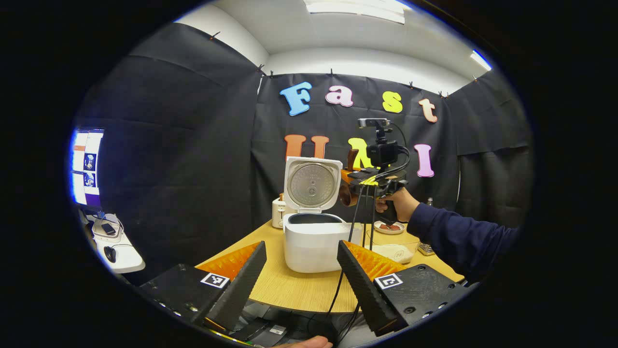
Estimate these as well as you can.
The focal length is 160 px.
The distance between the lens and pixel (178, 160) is 581 millimetres.
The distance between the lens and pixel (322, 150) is 1120 millimetres.
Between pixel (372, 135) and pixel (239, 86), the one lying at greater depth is pixel (372, 135).
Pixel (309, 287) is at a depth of 310 millimetres.
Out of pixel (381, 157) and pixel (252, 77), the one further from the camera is pixel (252, 77).
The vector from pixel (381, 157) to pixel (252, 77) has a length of 1240 millimetres.
